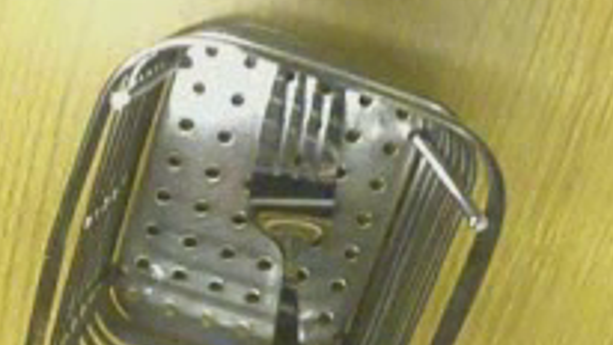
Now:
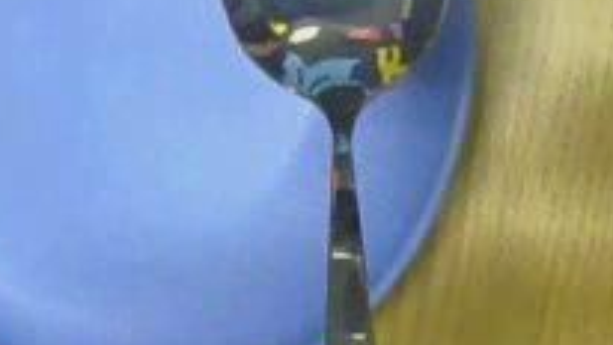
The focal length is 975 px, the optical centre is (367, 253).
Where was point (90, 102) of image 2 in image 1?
out of view
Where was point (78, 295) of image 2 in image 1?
out of view
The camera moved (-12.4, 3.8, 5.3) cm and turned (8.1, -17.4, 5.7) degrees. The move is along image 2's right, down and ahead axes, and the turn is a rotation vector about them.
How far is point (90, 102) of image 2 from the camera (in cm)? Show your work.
Match in image 1: out of view, so can't triangulate
Depth by eye ≈ 26.2 cm
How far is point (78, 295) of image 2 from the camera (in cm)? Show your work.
Match in image 1: out of view, so can't triangulate
Depth by eye ≈ 26.4 cm
